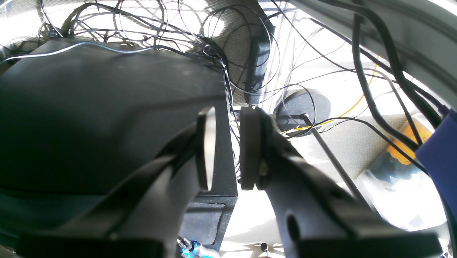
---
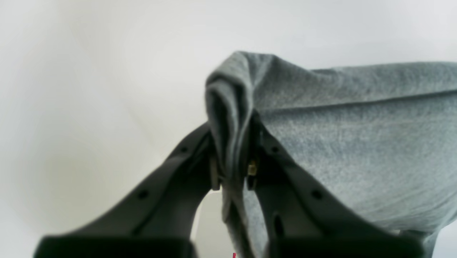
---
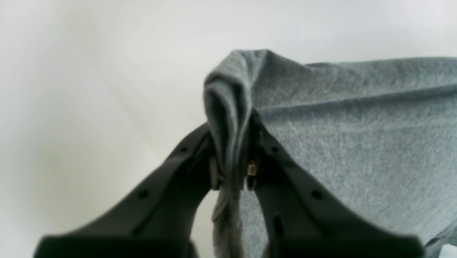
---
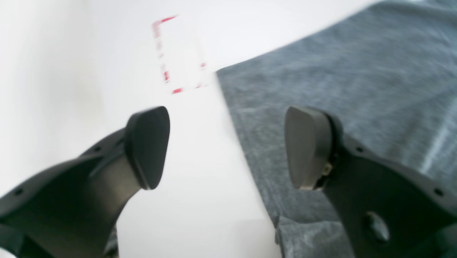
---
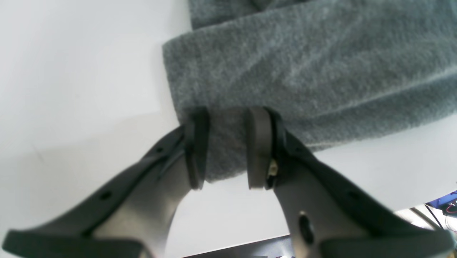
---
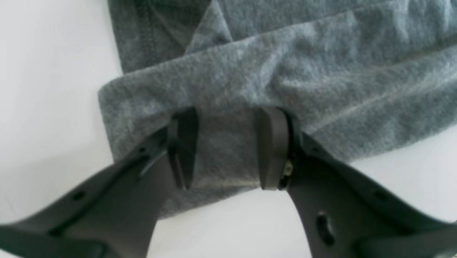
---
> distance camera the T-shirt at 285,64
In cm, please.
Roughly 10.0 cm.
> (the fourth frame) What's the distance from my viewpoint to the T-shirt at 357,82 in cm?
Roughly 28.6 cm.
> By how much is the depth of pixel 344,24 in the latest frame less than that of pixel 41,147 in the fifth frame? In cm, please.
2.1 cm.
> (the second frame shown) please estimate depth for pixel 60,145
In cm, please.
Roughly 48.5 cm.
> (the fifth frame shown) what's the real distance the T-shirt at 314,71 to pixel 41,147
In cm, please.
Roughly 16.8 cm.
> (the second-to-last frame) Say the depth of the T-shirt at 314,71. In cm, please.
Roughly 10.1 cm.
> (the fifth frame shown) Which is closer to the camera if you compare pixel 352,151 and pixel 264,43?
Pixel 264,43.
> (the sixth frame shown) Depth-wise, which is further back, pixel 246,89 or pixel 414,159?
Pixel 414,159.
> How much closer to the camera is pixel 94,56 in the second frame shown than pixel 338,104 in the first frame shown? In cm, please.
21.6 cm.
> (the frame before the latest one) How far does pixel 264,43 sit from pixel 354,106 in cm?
Roughly 6.1 cm.
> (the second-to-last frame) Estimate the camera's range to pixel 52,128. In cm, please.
Roughly 11.6 cm.
